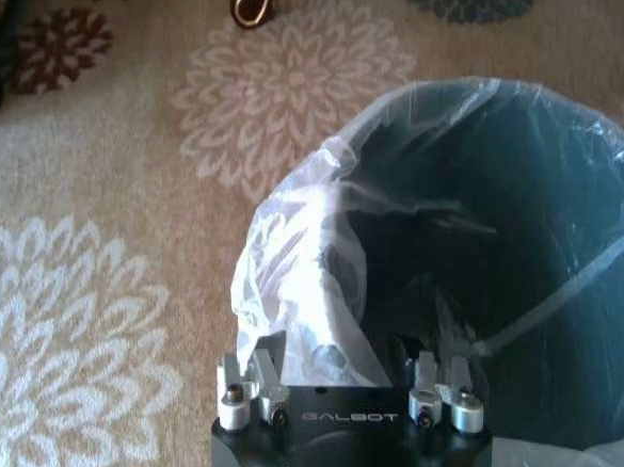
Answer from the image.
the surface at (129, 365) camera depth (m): 0.435
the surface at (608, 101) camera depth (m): 0.585
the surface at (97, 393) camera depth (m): 0.422
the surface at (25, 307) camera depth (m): 0.474
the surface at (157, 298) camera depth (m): 0.473
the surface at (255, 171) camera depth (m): 0.558
